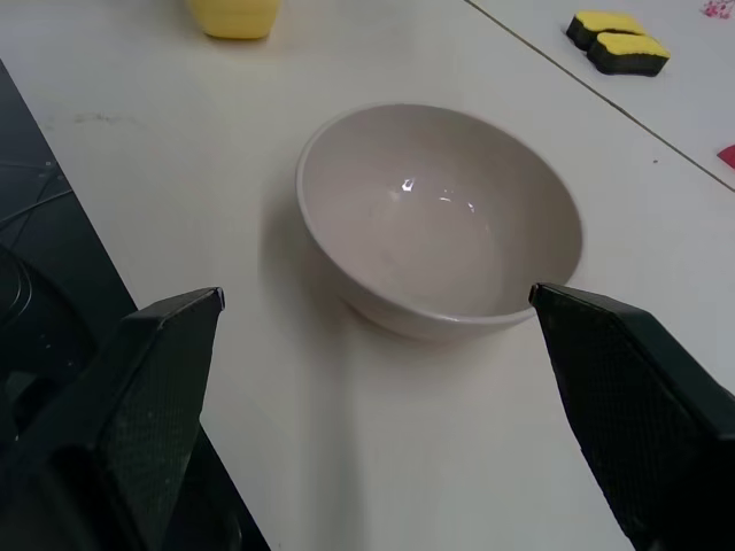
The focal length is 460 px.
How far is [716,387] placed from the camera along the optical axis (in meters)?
0.061

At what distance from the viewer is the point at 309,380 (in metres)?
0.204

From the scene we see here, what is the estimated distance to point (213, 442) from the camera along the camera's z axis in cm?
18.5

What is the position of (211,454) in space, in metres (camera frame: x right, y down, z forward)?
(-0.061, 0.073, 0.183)

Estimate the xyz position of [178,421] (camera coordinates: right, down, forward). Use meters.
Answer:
(-0.030, 0.024, 0.075)

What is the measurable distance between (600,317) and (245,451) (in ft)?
0.506

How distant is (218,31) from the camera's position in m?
0.323

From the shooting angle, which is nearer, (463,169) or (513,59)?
(463,169)

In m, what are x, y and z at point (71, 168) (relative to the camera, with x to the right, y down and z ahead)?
(-0.161, -0.060, 0.250)

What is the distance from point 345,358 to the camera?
0.695ft

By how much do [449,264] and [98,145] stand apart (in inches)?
8.42

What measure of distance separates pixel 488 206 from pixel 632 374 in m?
0.204

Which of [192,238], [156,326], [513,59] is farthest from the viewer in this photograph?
[513,59]

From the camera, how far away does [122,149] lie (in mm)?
263

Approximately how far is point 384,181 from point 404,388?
0.115 meters

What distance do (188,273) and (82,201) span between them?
2.97 inches

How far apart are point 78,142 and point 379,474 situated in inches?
9.69

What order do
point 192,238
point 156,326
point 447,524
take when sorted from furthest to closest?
point 192,238 → point 447,524 → point 156,326

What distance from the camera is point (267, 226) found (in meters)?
0.247

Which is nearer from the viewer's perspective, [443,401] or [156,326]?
[156,326]

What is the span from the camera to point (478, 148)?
25.3cm

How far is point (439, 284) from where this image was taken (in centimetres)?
23.8
